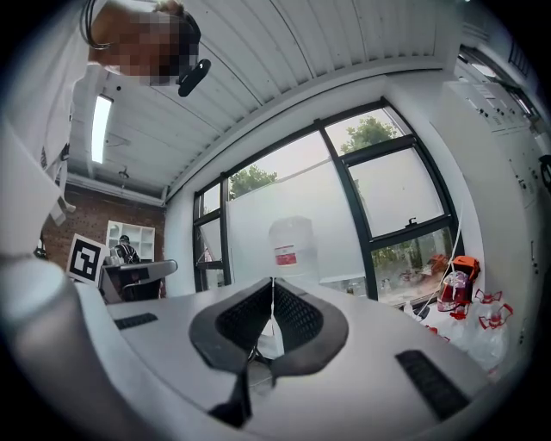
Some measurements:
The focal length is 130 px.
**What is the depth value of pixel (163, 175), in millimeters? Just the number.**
2099

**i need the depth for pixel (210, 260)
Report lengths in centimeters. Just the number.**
203.4

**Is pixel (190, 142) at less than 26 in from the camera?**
Nope.

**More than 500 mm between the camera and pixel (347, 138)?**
Yep.

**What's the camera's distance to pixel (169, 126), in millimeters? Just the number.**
1246

